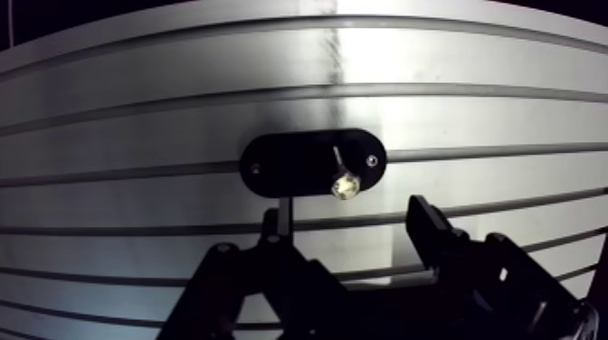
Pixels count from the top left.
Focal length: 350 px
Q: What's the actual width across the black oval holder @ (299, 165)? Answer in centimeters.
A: That'd be about 4.5 centimeters.
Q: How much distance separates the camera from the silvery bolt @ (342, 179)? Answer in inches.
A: 7.8 inches from the camera.
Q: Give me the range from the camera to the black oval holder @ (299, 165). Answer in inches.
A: Estimated at 9.5 inches.
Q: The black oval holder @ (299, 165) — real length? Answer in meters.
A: around 0.105 meters
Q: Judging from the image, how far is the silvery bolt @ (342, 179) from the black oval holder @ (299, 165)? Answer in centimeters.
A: About 5.0 centimeters, straight-line.
